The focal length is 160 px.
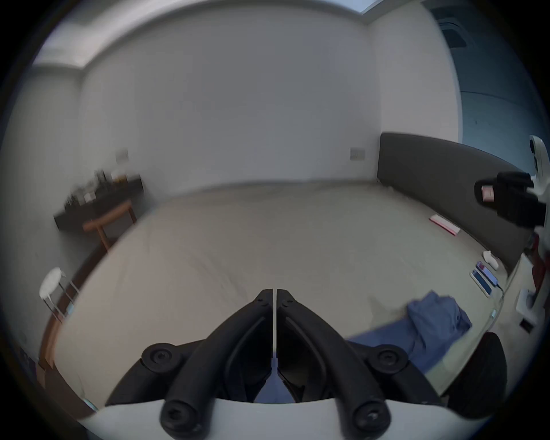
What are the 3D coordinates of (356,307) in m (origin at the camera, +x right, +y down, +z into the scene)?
(0.200, 0.216, 0.336)

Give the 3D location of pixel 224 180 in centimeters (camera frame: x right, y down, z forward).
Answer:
(-42.1, -33.7, 127.7)

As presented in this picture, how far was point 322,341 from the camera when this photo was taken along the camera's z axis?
0.179 feet

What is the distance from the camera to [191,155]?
113.4cm

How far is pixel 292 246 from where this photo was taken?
57.8cm

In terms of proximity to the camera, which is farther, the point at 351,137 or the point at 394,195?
the point at 351,137

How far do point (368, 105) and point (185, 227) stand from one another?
1.771 m

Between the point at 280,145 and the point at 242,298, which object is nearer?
the point at 242,298

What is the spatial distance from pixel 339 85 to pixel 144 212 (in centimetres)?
215.3

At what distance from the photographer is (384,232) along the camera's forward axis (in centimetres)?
61.1

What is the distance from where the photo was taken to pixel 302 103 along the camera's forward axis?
1.073 m

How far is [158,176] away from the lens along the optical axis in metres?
1.151

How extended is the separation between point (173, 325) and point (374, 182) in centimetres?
172.7

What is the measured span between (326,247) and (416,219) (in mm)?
635

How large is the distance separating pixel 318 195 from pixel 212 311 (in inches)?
35.72

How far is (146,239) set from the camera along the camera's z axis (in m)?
0.641

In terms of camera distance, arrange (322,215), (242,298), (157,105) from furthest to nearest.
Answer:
(157,105) → (322,215) → (242,298)

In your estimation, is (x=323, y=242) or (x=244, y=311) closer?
(x=244, y=311)

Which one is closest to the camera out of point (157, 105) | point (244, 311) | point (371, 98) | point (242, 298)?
point (244, 311)

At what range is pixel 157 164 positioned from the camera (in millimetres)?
1103

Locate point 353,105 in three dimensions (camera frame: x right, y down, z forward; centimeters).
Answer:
(69.7, -102.5, 110.6)

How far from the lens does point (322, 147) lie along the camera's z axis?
126.2 cm

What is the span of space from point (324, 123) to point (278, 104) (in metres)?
0.407
